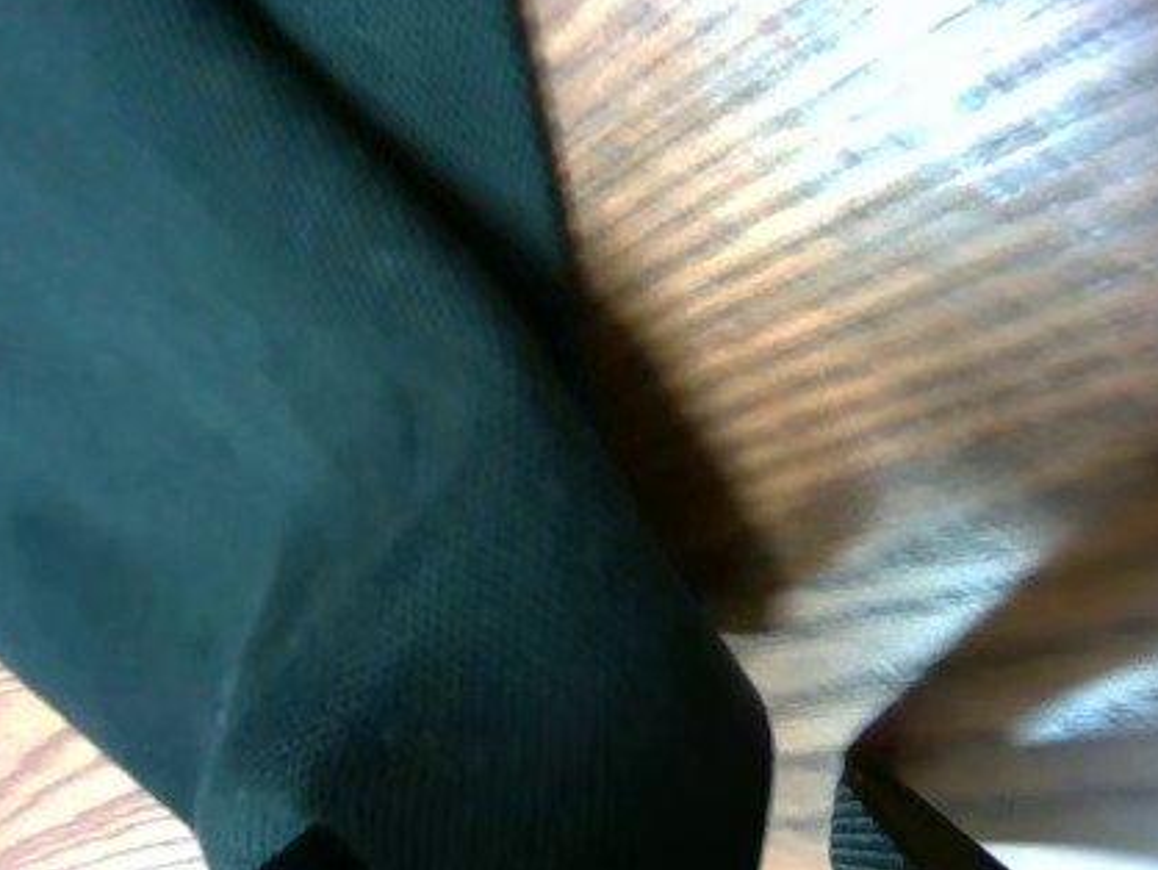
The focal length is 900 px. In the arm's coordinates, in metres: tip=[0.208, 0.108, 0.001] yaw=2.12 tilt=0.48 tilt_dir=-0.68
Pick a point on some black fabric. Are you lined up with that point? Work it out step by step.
Black fabric: pixel (175, 447)
Going straight down, the gripper lands at: (687, 716)
Gap right in the image ≈ -0.071 m
Gap up in the image ≈ 0.020 m
Image right, in the arm's axes = (cos(yaw), sin(yaw)) = (cos(2.12), sin(2.12)) = (-0.522, 0.853)
Image up, in the arm's axes = (-sin(yaw), cos(yaw)) = (-0.853, -0.522)
Move = gap right × image right + gap up × image up = -0.071 × (-0.522, 0.853) + 0.020 × (-0.853, -0.522) = (0.020, -0.071) m
Goal = tip + move = (0.208, 0.108) + (0.020, -0.071) = (0.228, 0.037) m
Length of the move = √(0.020² + (-0.071)²) = 0.074 m
Lined up (within 0.02 m)? 0.074 ≥ 0.02, so no
